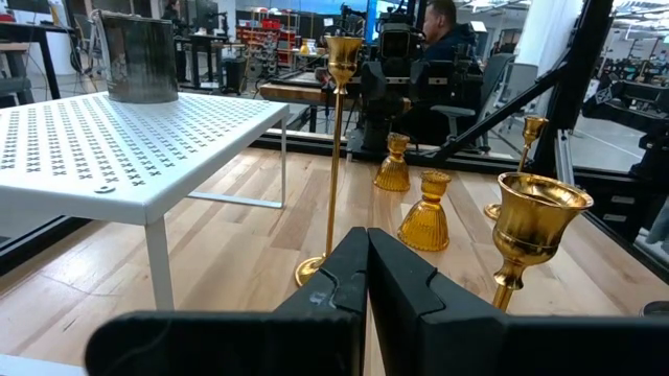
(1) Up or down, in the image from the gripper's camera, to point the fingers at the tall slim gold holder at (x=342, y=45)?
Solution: up
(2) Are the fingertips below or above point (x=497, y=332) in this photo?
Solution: above
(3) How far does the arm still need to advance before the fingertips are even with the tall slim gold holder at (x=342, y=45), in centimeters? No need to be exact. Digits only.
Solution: 19
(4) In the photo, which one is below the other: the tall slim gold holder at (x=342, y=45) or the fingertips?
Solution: the fingertips
